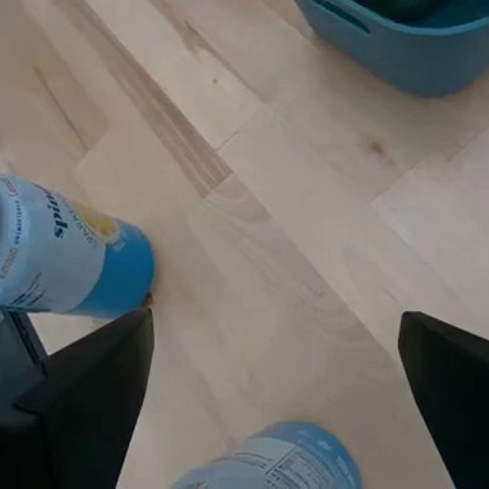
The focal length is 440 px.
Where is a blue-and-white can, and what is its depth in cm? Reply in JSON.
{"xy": [18, 265], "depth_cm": 19.3}
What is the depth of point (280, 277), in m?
0.263
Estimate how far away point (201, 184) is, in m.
0.295
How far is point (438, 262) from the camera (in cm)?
23.4
